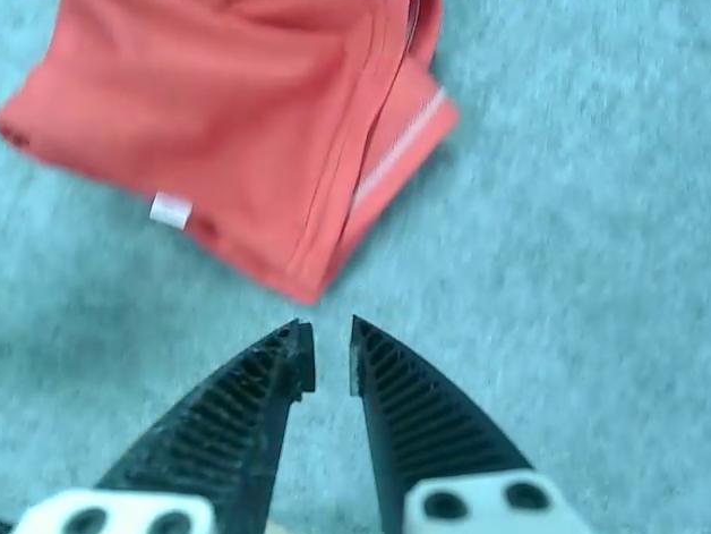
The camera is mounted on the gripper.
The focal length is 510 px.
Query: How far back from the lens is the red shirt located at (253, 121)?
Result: 0.242 m
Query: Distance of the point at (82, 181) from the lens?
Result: 0.261 m
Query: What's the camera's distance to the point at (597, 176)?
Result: 0.266 m
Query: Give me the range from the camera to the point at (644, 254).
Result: 0.274 m
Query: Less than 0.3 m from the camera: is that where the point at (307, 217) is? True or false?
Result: true
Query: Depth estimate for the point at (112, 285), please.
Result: 0.271 m
